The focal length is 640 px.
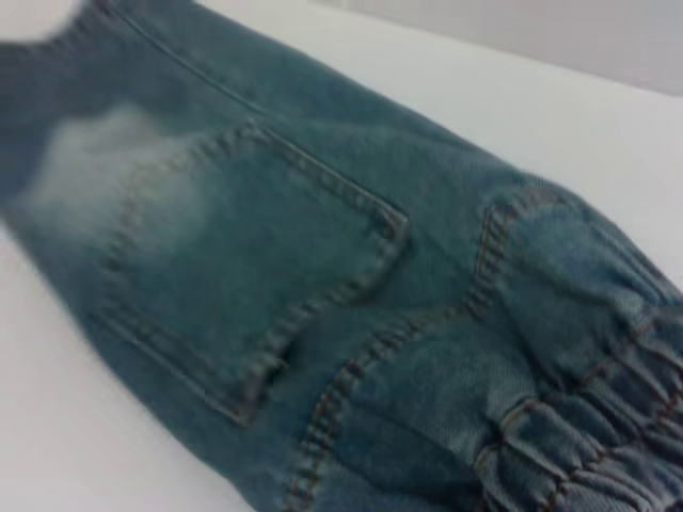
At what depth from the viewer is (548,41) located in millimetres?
377

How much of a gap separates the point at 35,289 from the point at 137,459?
0.12 m

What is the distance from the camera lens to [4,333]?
1.078ft

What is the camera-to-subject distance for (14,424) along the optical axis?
0.29 m

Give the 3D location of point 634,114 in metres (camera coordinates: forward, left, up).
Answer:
(0.340, -0.149, 0.075)

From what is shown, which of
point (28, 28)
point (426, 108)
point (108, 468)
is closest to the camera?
point (108, 468)

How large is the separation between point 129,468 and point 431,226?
0.17m

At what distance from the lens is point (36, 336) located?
1.061 ft

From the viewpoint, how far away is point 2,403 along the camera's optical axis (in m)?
0.30

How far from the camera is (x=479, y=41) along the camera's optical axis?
15.88 inches

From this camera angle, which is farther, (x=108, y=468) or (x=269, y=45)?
(x=269, y=45)

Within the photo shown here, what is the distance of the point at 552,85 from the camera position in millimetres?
366

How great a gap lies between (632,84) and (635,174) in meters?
0.07

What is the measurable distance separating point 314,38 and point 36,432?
298 mm

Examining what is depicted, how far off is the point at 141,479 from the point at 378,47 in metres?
0.30

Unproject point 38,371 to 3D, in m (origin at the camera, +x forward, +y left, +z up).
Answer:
(0.309, 0.147, -0.054)

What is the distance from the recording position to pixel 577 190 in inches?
12.43

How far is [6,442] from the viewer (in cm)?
28.8

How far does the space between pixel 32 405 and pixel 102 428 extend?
40mm

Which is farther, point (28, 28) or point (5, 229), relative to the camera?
point (28, 28)

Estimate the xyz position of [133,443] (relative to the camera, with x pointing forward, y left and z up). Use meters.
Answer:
(0.278, 0.092, -0.079)

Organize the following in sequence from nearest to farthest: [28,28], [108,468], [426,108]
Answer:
[108,468]
[426,108]
[28,28]
